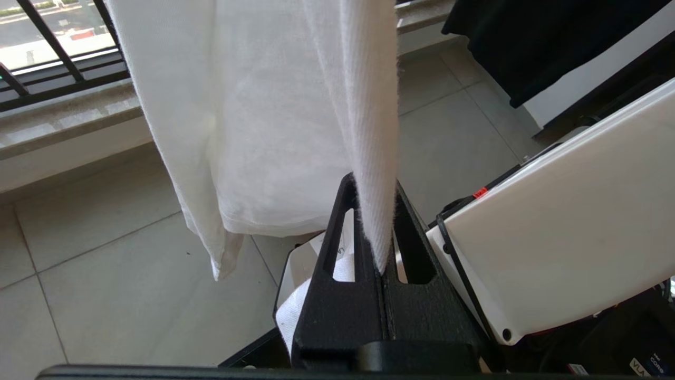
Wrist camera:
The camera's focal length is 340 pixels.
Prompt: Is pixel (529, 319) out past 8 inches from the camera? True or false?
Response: True.

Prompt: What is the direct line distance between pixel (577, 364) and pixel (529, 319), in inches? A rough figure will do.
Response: Approximately 3 inches.

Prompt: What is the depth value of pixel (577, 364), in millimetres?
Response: Approximately 310 millimetres.

